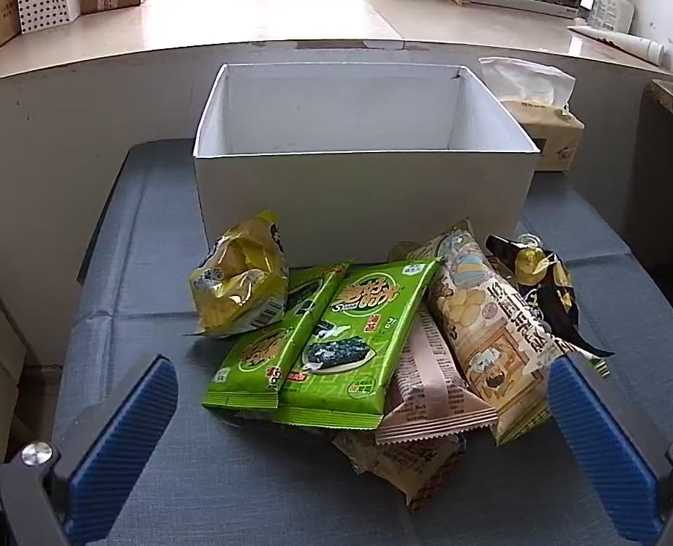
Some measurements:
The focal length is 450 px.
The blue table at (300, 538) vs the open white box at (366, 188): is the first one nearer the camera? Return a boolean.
true
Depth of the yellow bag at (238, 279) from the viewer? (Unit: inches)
12.6 inches, roughly.
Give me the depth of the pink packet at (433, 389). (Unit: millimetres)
The pink packet at (433, 389) sits about 246 millimetres away.
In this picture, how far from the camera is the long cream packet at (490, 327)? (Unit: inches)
Depth: 10.8 inches.
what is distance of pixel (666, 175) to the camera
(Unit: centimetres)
77.7 centimetres.
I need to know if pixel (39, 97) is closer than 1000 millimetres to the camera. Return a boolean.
true
